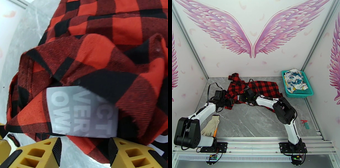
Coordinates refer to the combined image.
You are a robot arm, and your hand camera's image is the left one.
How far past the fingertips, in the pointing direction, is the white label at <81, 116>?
Moving straight along its axis, the tool tip reaches the level of the white label at <81, 116> after 2.2 centimeters.
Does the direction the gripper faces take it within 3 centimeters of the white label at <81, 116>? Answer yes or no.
Yes.
